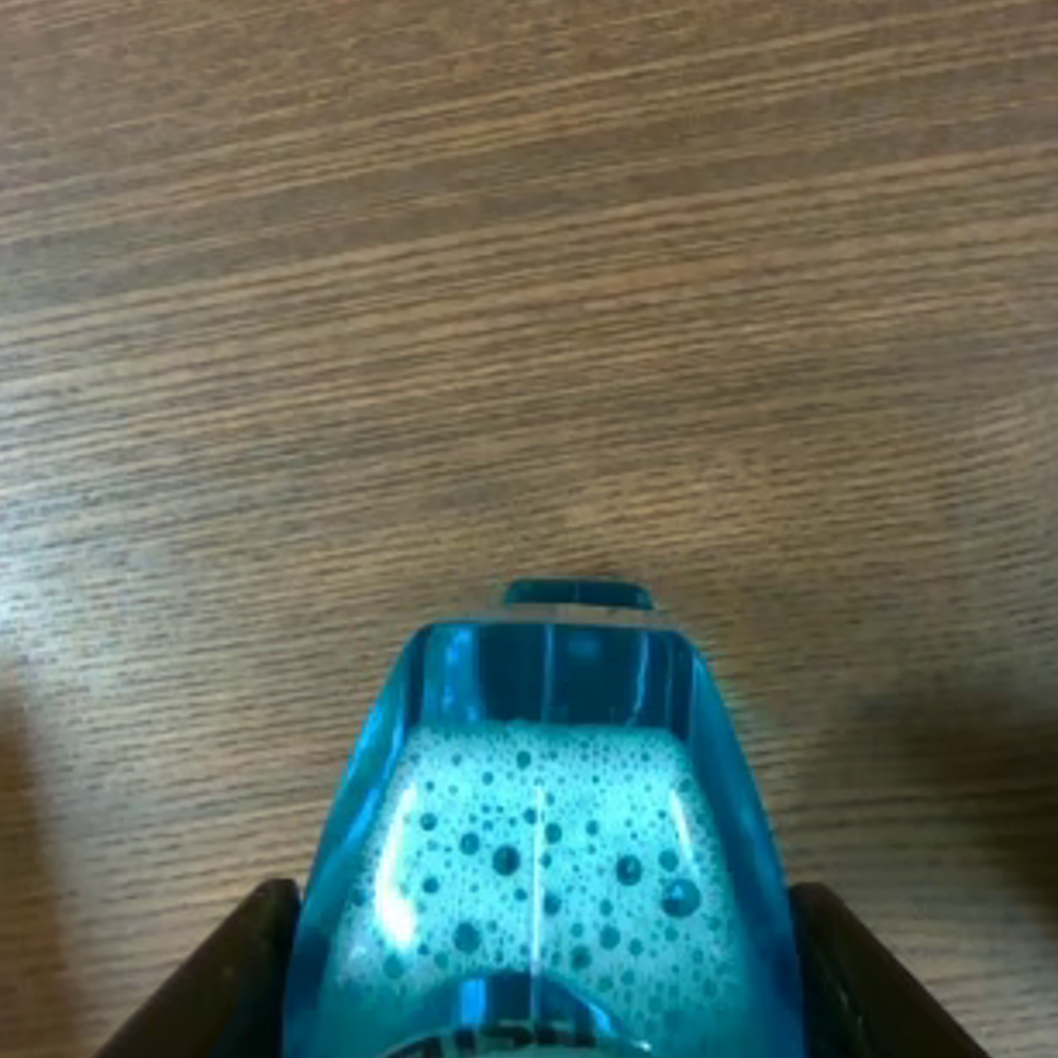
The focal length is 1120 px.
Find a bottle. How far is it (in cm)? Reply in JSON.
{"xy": [542, 970], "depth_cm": 7.1}
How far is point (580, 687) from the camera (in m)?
0.080
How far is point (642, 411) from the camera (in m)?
0.207
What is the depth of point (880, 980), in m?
0.073
